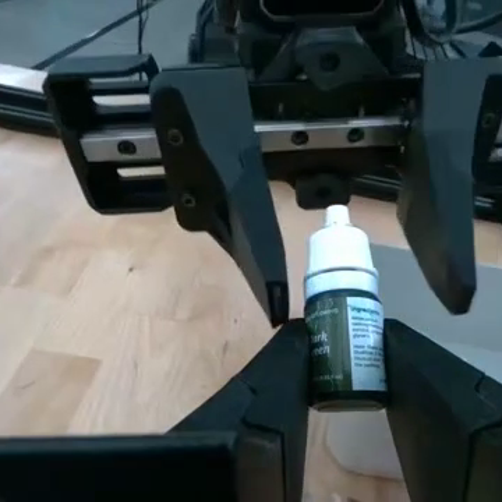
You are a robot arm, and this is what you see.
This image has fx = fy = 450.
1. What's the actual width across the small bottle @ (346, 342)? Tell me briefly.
Somewhere near 0.7 in.
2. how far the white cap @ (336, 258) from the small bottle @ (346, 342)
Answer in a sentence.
It's about 0.8 in.
